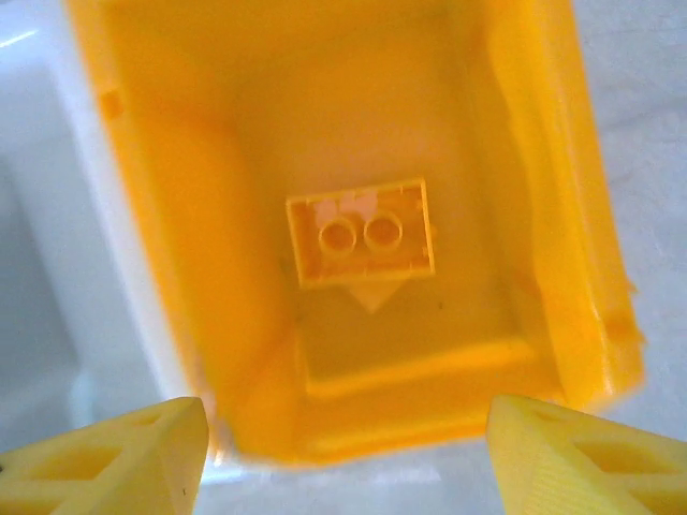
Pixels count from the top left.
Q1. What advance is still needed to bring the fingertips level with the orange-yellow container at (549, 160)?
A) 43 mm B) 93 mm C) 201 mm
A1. A

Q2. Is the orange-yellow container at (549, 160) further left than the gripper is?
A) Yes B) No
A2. B

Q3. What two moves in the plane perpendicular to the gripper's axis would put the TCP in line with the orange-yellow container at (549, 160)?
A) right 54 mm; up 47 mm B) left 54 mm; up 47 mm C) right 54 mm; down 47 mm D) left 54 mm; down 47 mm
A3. A

